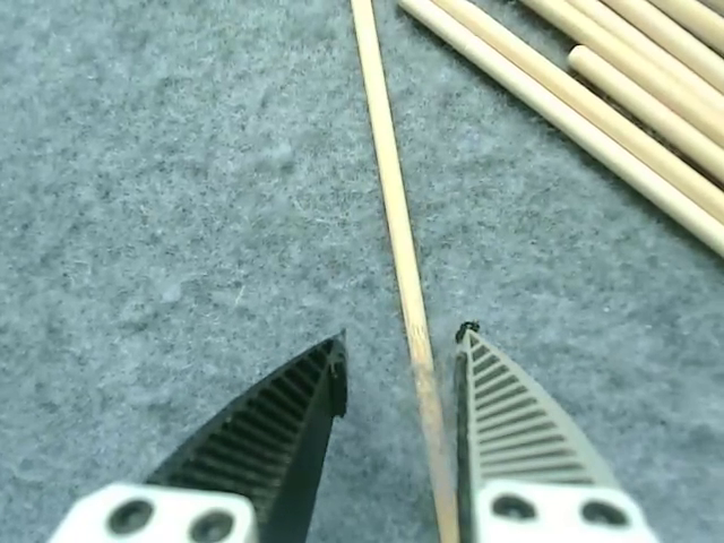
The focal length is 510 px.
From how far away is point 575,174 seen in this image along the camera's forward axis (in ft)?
0.437

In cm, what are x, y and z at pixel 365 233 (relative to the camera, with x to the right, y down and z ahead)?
(0.1, -1.0, 14.0)

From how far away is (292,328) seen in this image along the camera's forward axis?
5.51 inches

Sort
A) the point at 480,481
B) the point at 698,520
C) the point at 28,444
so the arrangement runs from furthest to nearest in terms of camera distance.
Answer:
the point at 28,444 > the point at 698,520 > the point at 480,481

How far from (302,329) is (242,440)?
4.9 cm

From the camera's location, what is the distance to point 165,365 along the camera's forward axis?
0.474ft

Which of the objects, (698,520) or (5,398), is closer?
(698,520)

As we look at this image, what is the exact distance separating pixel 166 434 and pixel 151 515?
7.3 cm

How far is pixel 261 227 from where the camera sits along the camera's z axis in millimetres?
144

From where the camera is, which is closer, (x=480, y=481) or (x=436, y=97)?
(x=480, y=481)

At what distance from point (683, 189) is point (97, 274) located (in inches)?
6.26

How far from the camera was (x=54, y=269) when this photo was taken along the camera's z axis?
15.3 cm

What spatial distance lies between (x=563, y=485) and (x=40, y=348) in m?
0.146

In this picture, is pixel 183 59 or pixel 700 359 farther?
pixel 183 59

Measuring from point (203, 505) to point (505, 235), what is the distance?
0.096 meters

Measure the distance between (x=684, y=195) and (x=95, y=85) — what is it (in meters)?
0.166

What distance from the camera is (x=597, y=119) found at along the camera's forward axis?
0.128m

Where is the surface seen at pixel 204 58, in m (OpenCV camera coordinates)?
(-0.047, -0.063, 0.151)

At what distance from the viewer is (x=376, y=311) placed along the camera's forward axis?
137 millimetres

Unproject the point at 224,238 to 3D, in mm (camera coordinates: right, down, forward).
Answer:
(-39, -9, 145)

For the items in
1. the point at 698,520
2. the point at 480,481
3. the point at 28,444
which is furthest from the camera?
the point at 28,444

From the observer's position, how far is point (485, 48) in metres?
0.134

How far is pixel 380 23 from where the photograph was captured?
0.144m
